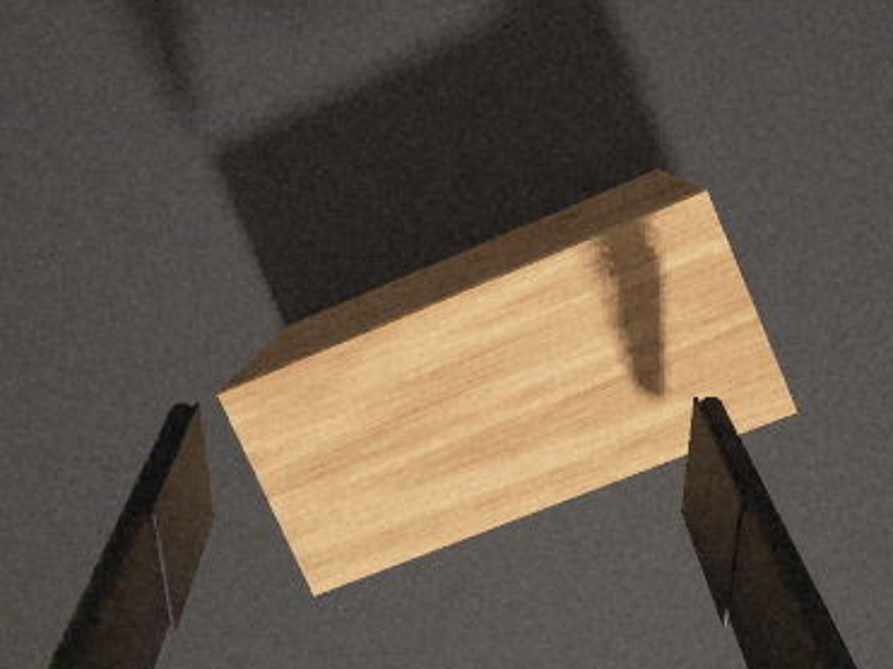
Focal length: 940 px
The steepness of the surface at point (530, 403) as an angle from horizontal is 0 degrees.
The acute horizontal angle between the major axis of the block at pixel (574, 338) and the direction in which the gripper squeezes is 23 degrees.
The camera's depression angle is 75 degrees.
